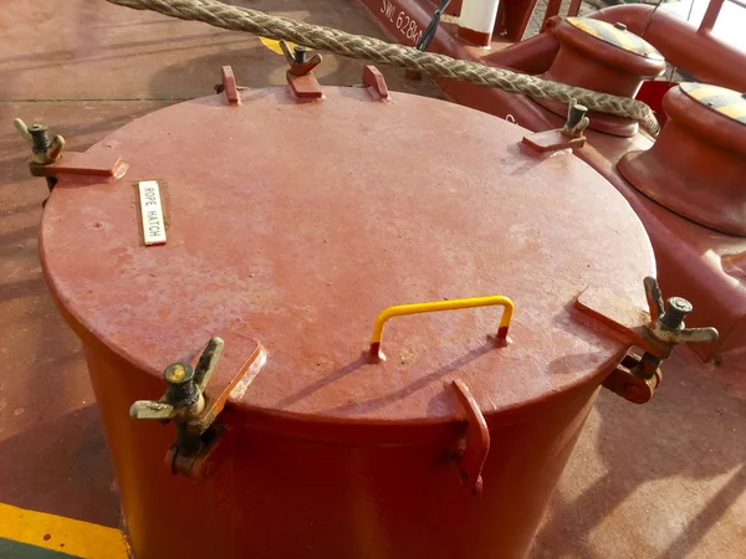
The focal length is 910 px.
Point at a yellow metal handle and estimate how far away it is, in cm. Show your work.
Pixel: (440, 307)
Opposite edges: (373, 324), (514, 304)
Span in pixels = sqrt((514 - 373)^2 + (324 - 304)^2) = 142 px
Real span ≈ 15.0 cm
Distance = focal length * real span / span in pixels = 910 * 15.0 / 142 = 96.1 cm
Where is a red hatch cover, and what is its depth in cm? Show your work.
Pixel: (349, 251)
Opposite edges: (46, 226), (653, 271)
Span in pixels = sqrt((653 - 46)^2 + (271 - 226)^2) = 609 px
Real span ≈ 76.6 cm
Distance = focal length * real span / span in pixels = 910 * 76.6 / 609 = 114.5 cm
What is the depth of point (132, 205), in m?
1.16
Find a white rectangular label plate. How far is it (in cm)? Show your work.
Pixel: (152, 213)
Opposite edges: (148, 180), (156, 244)
Span in pixels = sqrt((156 - 148)^2 + (244 - 180)^2) = 64 px
Real span ≈ 8.0 cm
Distance = focal length * real span / span in pixels = 910 * 8.0 / 64 = 113.8 cm
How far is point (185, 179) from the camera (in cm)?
122.4
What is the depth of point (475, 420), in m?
0.94
